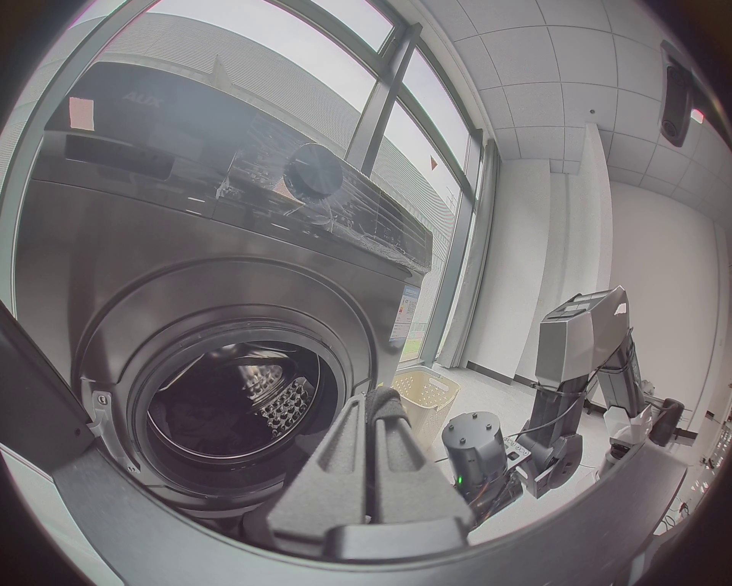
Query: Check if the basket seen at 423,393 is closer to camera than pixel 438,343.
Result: yes
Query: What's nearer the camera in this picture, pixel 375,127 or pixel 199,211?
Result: Comparing how far pixel 375,127 and pixel 199,211 are from the camera, the nearer is pixel 199,211.
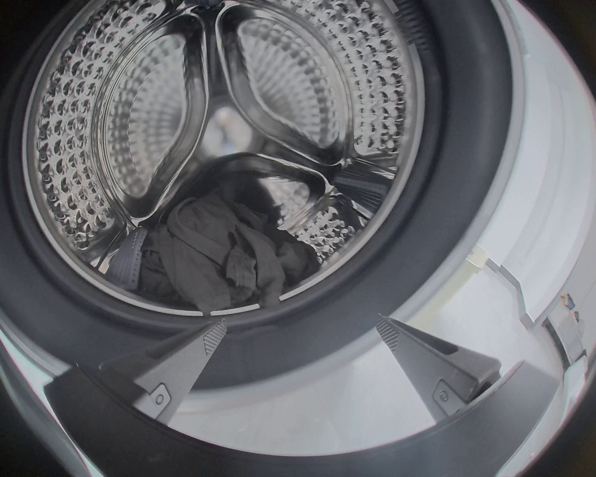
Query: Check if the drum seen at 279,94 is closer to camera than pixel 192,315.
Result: no
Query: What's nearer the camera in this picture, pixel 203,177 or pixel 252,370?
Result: Comparing how far pixel 203,177 and pixel 252,370 are from the camera, the nearer is pixel 252,370.
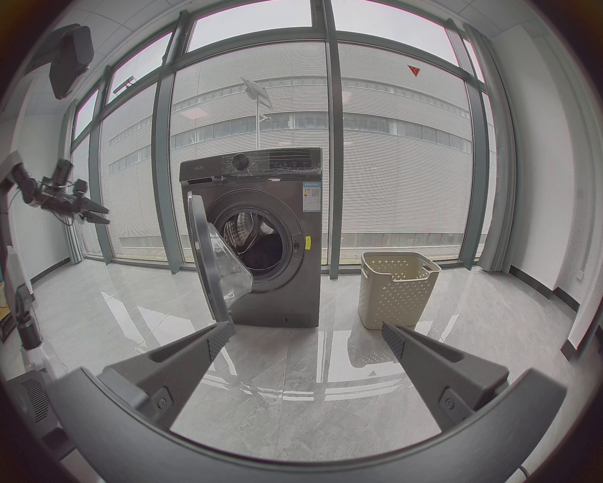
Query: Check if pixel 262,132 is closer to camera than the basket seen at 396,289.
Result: no
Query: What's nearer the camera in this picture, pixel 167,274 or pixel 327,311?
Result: Comparing how far pixel 167,274 and pixel 327,311 are from the camera, the nearer is pixel 327,311.
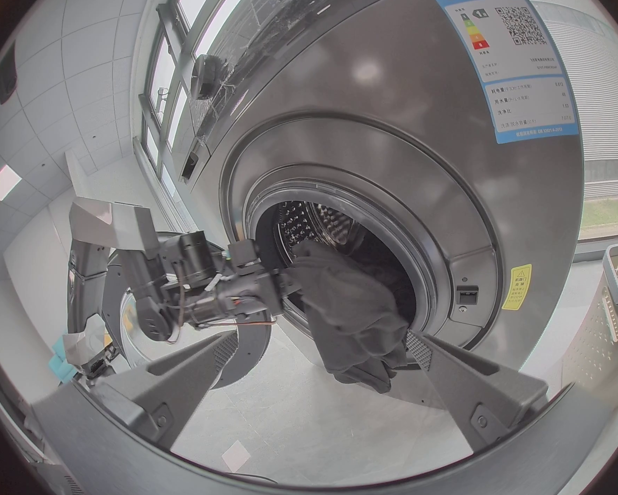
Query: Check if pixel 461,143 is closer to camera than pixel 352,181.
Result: yes
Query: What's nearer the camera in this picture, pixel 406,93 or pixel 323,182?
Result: Comparing how far pixel 406,93 and pixel 323,182 are from the camera, the nearer is pixel 406,93.
